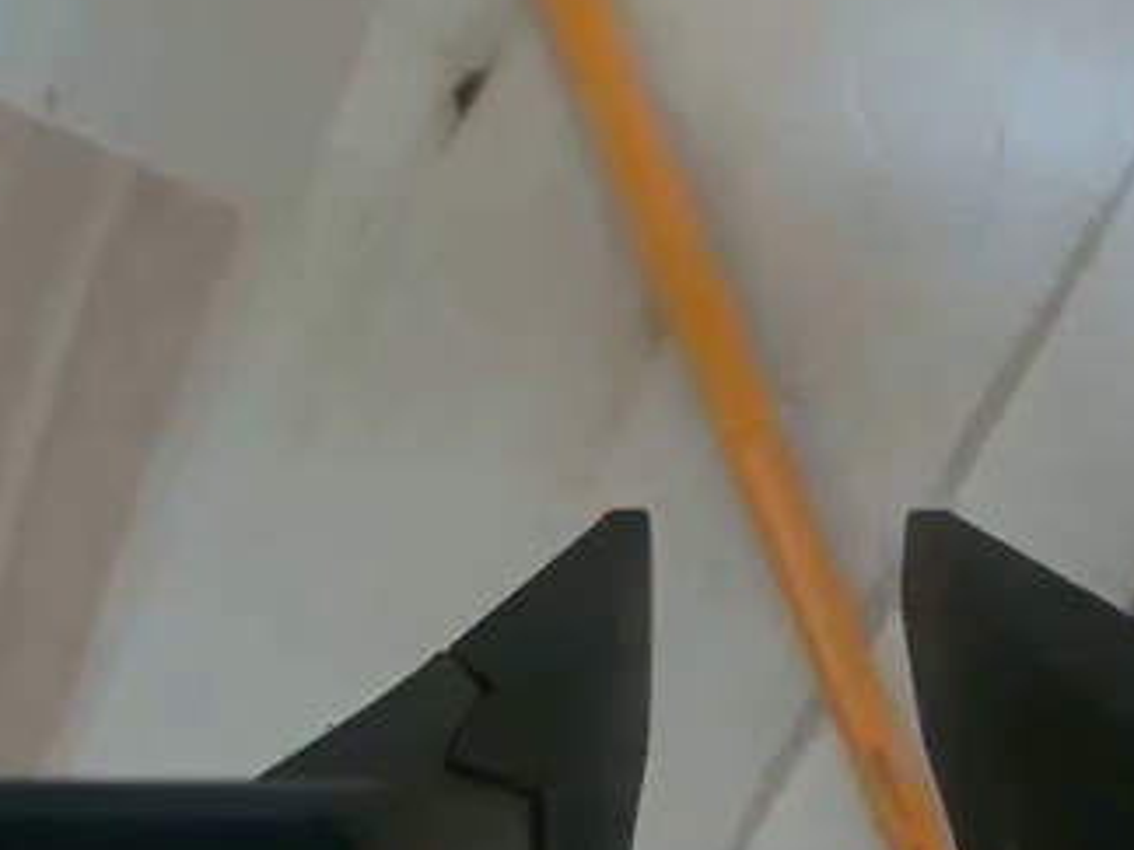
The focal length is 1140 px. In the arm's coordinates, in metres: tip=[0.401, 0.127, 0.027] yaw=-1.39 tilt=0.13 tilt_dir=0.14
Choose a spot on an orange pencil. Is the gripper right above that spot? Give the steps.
Orange pencil: pixel (670, 278)
Where the gripper would land: (755, 449)
Offset right in the picture: about -0.010 m
Offset up in the picture: about 0.021 m
Picture right, in the arm's axes = (cos(yaw), sin(yaw)) = (cos(-1.39), sin(-1.39)) = (0.180, -0.984)
Picture up, in the arm's axes = (-sin(yaw), cos(yaw)) = (0.984, 0.180)
Move = offset right * picture right + offset up * picture up = -0.010 * (0.180, -0.984) + 0.021 * (0.984, 0.180) = (0.019, 0.014) m
Goal = tip + move = (0.401, 0.127) + (0.019, 0.014) = (0.420, 0.141) m
Distance to move = sqrt(0.019^2 + 0.014^2) = 0.024 m
Lined up (within 0.02 m)? 0.024 >= 0.02, so no
